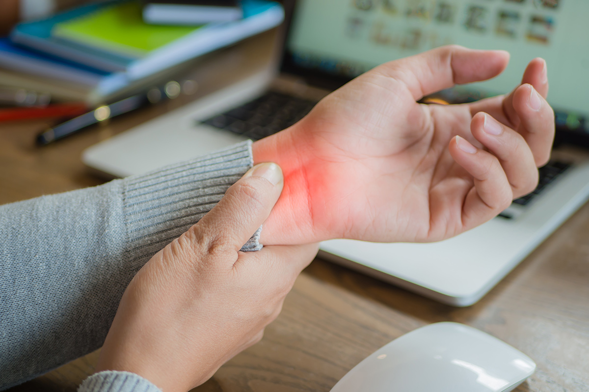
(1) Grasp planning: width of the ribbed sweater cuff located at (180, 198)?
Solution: 2.7 inches.
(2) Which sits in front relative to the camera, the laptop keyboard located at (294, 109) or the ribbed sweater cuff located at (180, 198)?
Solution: The ribbed sweater cuff.
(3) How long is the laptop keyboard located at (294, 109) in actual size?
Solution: 10.1 inches.
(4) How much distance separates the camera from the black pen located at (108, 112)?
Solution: 19.2 inches.
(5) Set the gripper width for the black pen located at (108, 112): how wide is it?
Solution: 0.4 inches.
